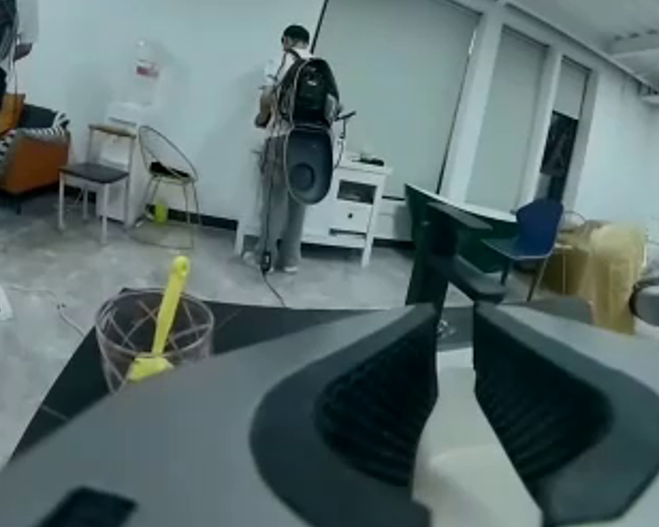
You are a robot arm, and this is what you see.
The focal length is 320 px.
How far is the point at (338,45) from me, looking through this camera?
240 cm
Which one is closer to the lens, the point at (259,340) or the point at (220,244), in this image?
the point at (259,340)
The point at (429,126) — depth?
280 cm
